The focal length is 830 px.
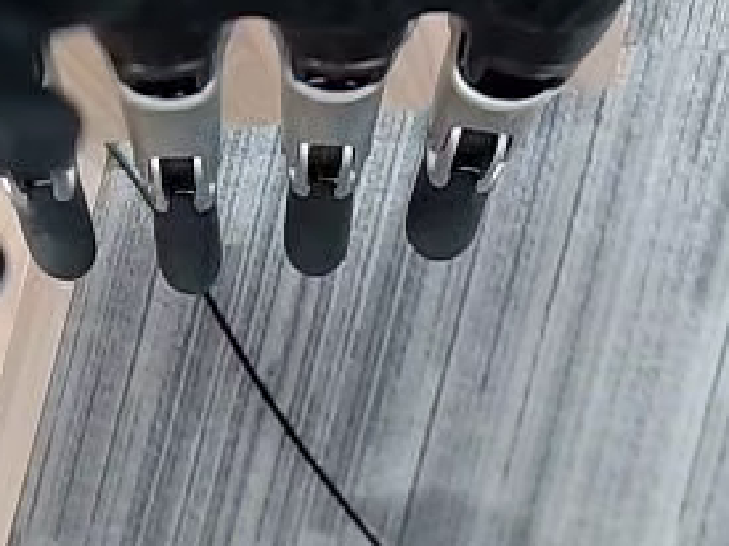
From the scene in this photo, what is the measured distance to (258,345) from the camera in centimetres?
66.9

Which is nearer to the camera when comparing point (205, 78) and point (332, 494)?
point (205, 78)

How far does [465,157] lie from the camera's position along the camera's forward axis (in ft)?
0.544

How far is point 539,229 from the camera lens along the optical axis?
0.662 meters

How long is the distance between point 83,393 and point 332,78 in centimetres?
59.4

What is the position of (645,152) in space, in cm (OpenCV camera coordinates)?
(18.4, -7.5, 66.7)

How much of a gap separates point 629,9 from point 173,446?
1.482 ft

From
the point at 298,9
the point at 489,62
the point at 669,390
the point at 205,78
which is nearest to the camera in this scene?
the point at 298,9

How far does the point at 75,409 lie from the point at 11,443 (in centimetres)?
6.2

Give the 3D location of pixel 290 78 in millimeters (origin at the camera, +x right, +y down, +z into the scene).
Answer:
(-13, -33, 155)

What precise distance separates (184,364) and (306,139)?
0.521 metres

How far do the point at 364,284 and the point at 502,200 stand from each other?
4.37 inches

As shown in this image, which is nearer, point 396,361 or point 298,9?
point 298,9

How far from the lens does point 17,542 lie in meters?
0.650

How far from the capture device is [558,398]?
2.051 feet

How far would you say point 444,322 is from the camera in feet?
2.140

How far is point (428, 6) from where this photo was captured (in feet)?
0.301

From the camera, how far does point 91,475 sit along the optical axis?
0.658 metres

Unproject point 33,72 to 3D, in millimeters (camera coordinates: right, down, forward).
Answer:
(-27, -17, 71)

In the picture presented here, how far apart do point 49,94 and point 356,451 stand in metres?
0.577

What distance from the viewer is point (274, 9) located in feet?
0.294

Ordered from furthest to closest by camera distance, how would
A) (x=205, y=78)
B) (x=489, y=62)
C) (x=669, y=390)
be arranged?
1. (x=669, y=390)
2. (x=205, y=78)
3. (x=489, y=62)
